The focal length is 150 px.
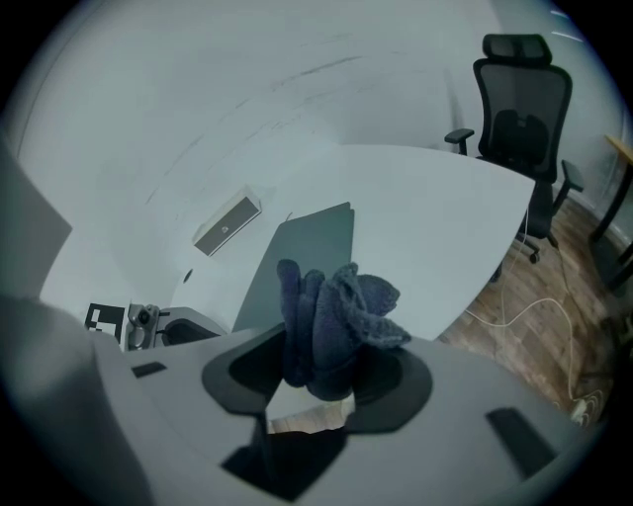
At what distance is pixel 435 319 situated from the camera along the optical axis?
0.09m

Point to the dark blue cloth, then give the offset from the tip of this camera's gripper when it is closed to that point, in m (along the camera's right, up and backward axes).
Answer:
[331, 316], offset (0.015, 0.016, 0.026)

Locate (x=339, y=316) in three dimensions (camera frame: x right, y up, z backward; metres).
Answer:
(0.013, -0.037, -0.081)

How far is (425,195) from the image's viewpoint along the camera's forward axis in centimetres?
16.4

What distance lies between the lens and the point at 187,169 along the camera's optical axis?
0.35m

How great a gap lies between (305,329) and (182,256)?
0.67 m

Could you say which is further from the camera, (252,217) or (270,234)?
(252,217)

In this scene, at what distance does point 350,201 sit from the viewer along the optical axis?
237mm

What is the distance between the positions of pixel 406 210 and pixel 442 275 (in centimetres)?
9.3

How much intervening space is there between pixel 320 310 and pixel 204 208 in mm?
566

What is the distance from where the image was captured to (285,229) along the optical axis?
26.6 cm

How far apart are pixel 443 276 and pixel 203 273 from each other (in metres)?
0.52

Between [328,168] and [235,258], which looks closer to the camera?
[235,258]

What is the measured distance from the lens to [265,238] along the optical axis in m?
0.30

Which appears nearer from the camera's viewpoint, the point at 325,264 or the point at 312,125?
the point at 325,264

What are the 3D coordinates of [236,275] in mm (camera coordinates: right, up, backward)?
(-158, -48, -273)

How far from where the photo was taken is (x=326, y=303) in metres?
0.08

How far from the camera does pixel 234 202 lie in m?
0.40
